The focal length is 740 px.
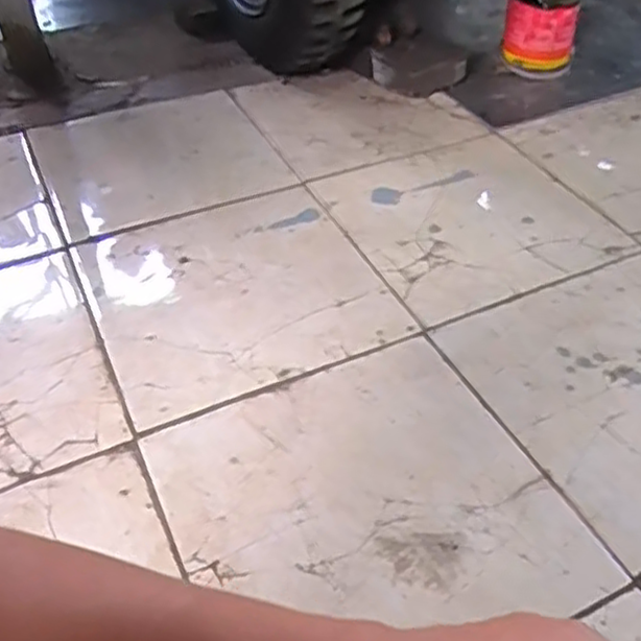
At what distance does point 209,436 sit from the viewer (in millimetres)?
892

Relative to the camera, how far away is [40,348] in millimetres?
995

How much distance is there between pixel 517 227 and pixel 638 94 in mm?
548

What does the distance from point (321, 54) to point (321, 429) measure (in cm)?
83.3

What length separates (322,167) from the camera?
4.220ft

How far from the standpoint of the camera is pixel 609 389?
92.5 cm

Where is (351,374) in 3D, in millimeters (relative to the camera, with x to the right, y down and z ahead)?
(40, 69, 955)

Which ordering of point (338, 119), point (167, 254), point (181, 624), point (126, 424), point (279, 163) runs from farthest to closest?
point (338, 119)
point (279, 163)
point (167, 254)
point (126, 424)
point (181, 624)

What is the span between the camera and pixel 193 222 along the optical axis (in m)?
1.190

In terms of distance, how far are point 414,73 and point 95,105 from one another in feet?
2.113

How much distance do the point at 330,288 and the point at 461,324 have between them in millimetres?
203

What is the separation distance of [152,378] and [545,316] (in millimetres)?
535

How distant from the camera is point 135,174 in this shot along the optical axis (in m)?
1.240

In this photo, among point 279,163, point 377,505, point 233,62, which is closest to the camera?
point 377,505

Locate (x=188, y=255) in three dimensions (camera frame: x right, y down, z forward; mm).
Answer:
(-203, -100, 1131)

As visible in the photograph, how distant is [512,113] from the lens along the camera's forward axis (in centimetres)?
150.5

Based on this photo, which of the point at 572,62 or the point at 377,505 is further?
the point at 572,62

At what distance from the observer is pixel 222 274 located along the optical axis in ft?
3.660

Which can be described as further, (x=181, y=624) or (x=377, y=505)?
(x=377, y=505)

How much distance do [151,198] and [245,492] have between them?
1.941 feet

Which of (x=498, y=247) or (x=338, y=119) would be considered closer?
(x=498, y=247)

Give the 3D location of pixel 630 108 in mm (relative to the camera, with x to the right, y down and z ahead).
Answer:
(604, -415, 1413)

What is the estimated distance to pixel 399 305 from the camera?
1.041 meters
